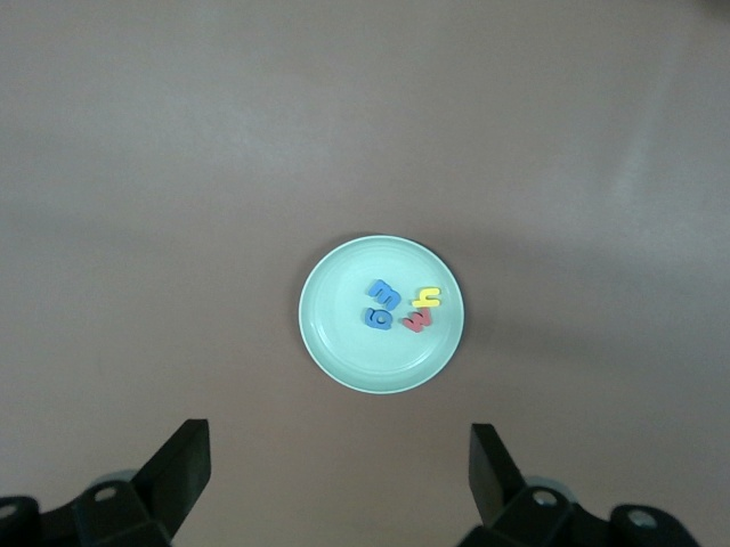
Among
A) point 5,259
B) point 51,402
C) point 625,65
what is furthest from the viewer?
point 51,402

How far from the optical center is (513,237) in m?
0.540

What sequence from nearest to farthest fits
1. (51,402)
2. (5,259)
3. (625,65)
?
(625,65) < (5,259) < (51,402)

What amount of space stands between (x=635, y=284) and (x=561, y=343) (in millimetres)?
116

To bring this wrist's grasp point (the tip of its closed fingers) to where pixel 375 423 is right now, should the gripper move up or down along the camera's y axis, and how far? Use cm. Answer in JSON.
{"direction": "down", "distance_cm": 13.3}

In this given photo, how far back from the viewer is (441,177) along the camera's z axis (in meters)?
0.527

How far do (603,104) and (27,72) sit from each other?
2.205 feet

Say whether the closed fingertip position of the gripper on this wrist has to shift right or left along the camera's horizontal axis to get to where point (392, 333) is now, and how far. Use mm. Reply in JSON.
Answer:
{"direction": "right", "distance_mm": 41}

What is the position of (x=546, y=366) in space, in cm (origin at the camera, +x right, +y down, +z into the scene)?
(23.1, 11.4, 57.1)

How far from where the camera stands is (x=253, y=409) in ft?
1.944

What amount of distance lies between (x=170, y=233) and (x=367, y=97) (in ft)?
0.958

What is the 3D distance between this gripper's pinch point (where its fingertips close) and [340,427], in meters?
0.454

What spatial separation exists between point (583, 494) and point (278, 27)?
715 millimetres

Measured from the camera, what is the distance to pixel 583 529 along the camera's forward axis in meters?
0.100

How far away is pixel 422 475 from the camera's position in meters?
0.606

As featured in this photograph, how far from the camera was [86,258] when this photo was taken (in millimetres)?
556

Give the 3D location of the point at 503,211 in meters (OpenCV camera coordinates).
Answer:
(0.163, -0.081, 0.534)

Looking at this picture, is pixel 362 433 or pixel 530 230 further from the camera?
pixel 362 433

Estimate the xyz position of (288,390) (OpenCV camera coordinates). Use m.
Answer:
(-0.107, 0.149, 0.586)

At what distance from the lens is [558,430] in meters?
0.588

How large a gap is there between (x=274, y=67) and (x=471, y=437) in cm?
48.9

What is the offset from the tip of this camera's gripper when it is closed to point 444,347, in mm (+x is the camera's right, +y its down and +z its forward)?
(105, 23, 387)

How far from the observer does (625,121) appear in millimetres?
510

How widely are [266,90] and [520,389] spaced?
1.602 feet

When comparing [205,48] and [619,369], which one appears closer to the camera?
[205,48]

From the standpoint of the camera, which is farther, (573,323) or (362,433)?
(362,433)

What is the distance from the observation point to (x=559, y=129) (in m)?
0.514
